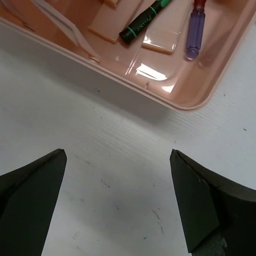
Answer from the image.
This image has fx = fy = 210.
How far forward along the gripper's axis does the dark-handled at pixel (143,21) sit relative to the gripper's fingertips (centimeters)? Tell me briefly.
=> It's 17.9 cm.
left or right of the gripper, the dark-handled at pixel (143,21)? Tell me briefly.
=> My answer: right.
